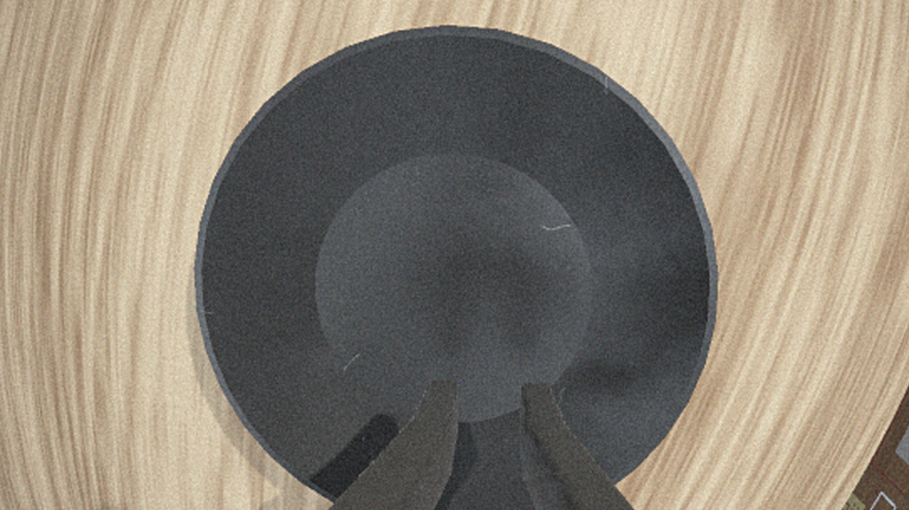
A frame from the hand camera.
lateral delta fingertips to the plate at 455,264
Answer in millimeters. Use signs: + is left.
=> 12
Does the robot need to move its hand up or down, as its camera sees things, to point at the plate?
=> up
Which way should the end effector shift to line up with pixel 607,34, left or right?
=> right
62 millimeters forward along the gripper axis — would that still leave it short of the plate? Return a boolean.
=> False
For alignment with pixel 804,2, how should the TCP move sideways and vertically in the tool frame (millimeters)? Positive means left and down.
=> [-116, -139]
